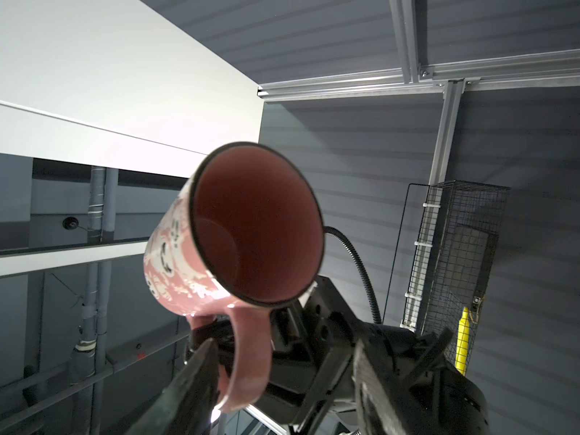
[request] How far is pixel (61, 179) located from pixel (384, 292)? Use cm.
[reply] Around 206.0cm.
[request] Estimate the true distance between pixel (317, 340) and pixel (549, 312). Use cm.
[reply] Around 62.6cm.
[request] Compute the depth of pixel (117, 41) in camera coordinates. Use cm.
[reply] Around 123.6cm.
[request] Compute the depth of pixel (364, 102) in camera coordinates. Use cm.
[reply] Around 67.3cm.
[request] How far is pixel (384, 292) from me, looking through this camera? Use cm.
[reply] Around 66.4cm.
